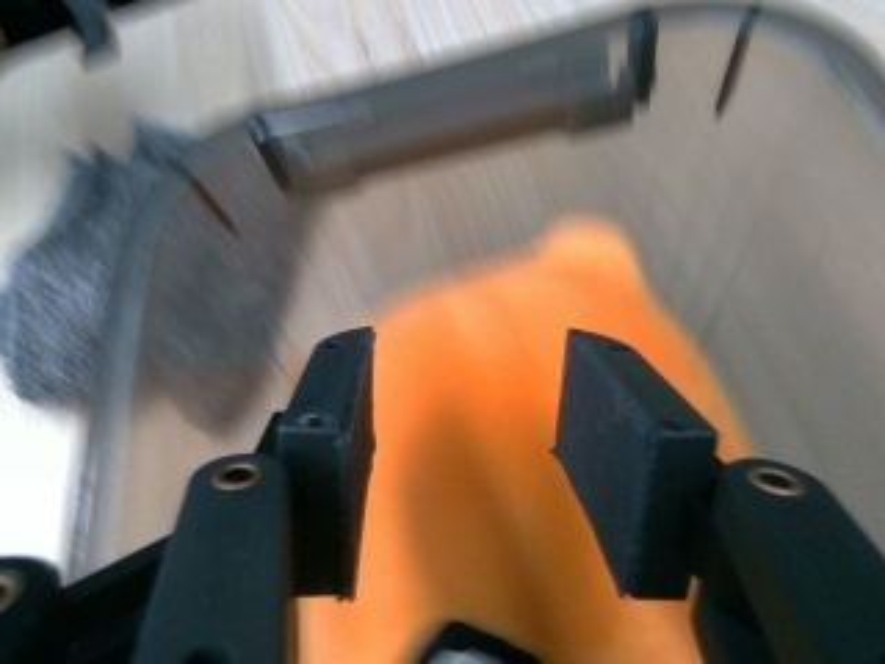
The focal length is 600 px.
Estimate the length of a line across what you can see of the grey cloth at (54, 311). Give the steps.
True span ≈ 13.0 cm
Endpoints: (20, 397), (116, 161)
Span in the image = √((116 - 20)² + (397 - 161)²) = 255 px
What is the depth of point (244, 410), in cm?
25.9
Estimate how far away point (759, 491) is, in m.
0.065
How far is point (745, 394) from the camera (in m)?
0.218
